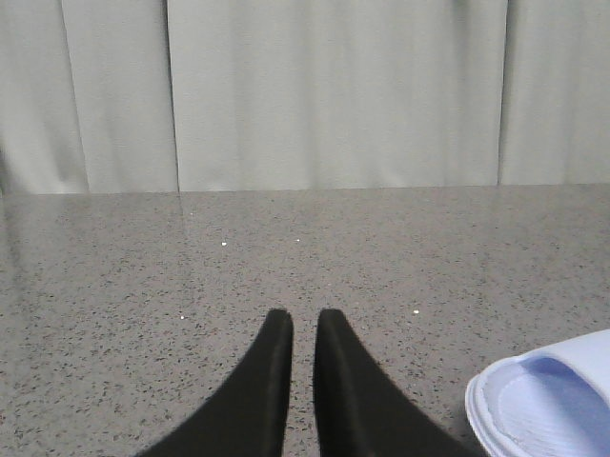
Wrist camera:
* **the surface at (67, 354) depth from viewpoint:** 29.5 cm
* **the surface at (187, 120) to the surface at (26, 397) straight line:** 40.1 cm
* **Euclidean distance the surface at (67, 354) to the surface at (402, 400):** 27.9 cm
